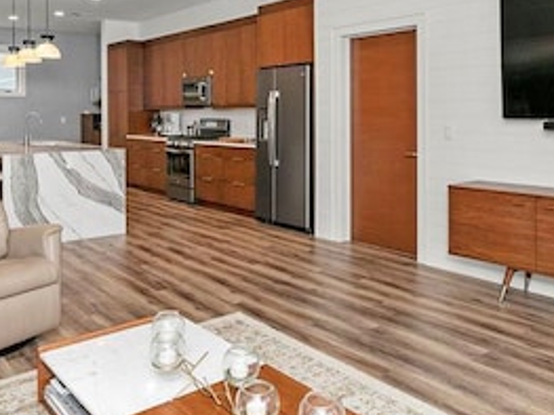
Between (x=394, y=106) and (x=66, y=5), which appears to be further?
(x=66, y=5)

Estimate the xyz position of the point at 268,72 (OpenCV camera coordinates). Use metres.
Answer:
(-0.10, -1.51, 6.59)

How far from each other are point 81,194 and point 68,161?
358mm

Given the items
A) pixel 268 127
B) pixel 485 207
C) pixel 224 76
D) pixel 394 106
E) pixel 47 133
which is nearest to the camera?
pixel 485 207

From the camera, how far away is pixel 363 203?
5788mm

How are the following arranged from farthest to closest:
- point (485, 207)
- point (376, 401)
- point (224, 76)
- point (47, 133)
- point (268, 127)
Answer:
point (47, 133)
point (224, 76)
point (268, 127)
point (485, 207)
point (376, 401)

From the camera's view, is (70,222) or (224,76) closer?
(70,222)

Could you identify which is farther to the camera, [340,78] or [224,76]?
[224,76]

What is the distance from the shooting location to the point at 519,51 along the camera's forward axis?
13.8 feet

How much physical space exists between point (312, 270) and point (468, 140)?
62.5 inches

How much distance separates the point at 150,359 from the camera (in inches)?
85.6

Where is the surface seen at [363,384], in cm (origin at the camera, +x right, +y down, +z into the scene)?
(40, 82, 288)

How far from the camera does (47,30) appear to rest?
419 inches

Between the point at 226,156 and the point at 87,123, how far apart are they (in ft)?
16.0

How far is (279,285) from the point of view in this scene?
14.7 feet

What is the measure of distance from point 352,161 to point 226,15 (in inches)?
138

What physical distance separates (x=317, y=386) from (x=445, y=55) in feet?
9.80

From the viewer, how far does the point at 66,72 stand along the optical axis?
1143 cm

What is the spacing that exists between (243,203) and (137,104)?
3569mm

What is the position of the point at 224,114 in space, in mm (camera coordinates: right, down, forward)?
(-778, -1369, 8667)

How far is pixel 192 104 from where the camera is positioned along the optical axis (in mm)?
8598

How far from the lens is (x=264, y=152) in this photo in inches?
267

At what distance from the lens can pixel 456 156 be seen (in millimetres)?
4746
